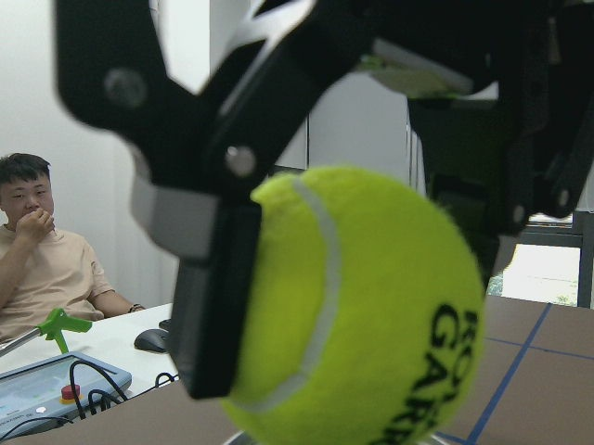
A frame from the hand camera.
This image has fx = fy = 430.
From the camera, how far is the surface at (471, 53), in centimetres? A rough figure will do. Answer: Roughly 10 cm.
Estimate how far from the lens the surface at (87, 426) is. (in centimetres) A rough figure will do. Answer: The surface at (87, 426) sits about 52 cm away.
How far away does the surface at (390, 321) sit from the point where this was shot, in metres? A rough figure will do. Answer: Roughly 0.09 m from the viewpoint.
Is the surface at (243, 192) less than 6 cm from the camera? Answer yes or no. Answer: No.
